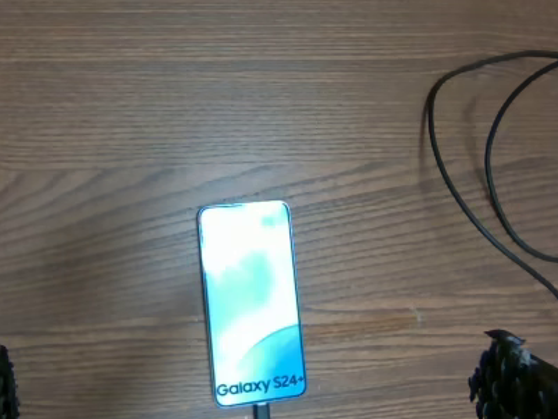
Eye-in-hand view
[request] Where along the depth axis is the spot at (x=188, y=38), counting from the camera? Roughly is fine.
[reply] 38 centimeters
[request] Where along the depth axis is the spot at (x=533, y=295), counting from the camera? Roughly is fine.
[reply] 44 centimeters
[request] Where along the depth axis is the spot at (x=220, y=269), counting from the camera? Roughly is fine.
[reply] 36 centimeters
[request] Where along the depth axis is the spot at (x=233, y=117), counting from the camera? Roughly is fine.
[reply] 38 centimeters
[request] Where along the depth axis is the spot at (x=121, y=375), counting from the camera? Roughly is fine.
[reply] 34 centimeters
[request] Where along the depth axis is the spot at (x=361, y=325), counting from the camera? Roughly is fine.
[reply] 39 centimeters
